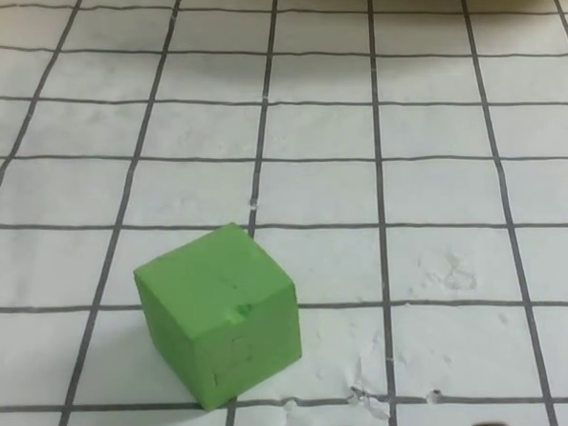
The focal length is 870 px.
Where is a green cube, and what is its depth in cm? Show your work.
Pixel: (220, 304)
Endpoints: (184, 246), (263, 379)
Size in the image = √((263 - 184)² + (379 - 246)²) = 155 px
Real size ≈ 4.7 cm
Distance = focal length × real size / size in the image = 870 × 4.7 / 155 = 26.4 cm
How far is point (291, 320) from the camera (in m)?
0.258
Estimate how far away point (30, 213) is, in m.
0.327
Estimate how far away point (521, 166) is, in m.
0.350
